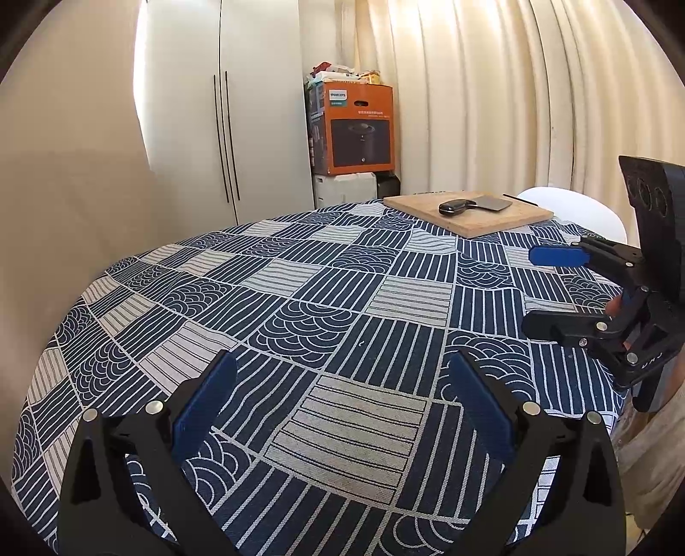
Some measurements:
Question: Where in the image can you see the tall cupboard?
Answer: (223,128)

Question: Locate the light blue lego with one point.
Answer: light blue lego not found

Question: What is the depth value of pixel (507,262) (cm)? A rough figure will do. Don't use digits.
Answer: thirty centimetres

